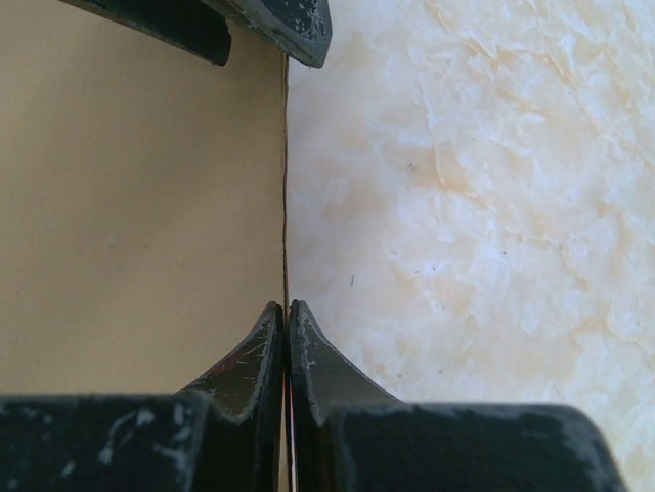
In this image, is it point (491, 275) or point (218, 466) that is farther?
point (491, 275)

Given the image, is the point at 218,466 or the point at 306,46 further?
the point at 306,46

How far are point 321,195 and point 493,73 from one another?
0.15 metres

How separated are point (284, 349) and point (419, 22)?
0.27 metres

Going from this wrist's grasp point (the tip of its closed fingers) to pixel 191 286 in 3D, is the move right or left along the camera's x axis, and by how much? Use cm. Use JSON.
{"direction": "left", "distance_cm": 5.7}

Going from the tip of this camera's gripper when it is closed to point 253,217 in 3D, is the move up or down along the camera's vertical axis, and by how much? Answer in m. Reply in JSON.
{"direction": "up", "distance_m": 0.036}

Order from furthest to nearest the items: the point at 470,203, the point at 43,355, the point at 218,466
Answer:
the point at 470,203 > the point at 43,355 > the point at 218,466

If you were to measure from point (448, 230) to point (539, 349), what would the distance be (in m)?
0.11

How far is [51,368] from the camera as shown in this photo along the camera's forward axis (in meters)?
0.21

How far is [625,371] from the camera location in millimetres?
333

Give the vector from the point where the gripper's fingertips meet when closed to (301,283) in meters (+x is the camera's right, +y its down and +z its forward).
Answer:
(-0.003, 0.001, 0.115)

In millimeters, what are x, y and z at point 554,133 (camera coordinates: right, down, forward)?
(161, -80, 324)

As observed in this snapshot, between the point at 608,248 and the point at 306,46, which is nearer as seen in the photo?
the point at 306,46

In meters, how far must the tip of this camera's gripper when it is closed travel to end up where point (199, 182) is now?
0.11

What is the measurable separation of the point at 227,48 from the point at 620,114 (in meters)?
0.31

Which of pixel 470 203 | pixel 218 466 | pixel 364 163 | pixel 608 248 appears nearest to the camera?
pixel 218 466

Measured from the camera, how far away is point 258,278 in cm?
23.2

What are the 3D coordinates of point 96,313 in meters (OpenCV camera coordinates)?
(-0.116, 0.034, 0.215)

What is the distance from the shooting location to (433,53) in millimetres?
298

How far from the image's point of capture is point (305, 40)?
0.412 ft

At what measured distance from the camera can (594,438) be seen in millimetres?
33

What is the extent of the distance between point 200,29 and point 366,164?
148 mm

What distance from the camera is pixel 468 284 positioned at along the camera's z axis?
0.30 m

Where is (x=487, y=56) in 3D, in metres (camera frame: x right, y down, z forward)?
(0.110, -0.130, 0.310)

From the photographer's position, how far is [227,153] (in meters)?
0.23

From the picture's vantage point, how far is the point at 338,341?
0.27 m

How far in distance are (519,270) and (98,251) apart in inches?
10.37
